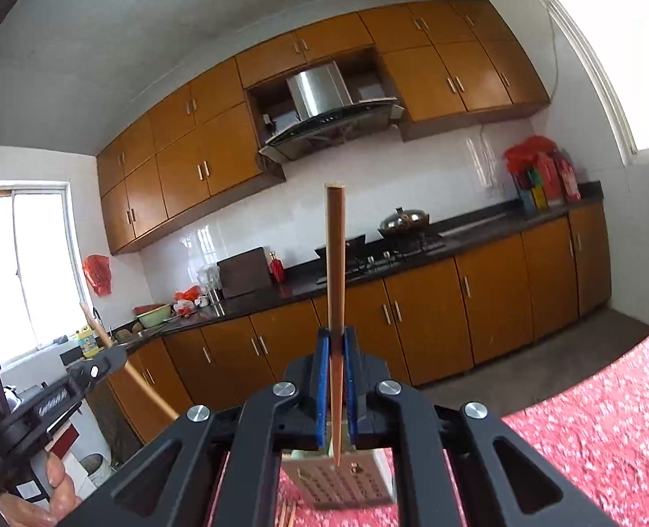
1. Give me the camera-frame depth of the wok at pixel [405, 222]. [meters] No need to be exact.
1.5m.
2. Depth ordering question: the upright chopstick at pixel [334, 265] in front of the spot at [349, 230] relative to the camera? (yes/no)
Yes.
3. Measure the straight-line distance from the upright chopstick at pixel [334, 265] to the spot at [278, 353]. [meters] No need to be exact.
1.5m.
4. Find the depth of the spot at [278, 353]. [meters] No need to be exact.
1.5m.
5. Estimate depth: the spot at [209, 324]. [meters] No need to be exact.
1.6m.
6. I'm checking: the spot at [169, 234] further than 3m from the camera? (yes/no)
No.
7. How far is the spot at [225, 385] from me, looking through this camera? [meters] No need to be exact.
1.6m.
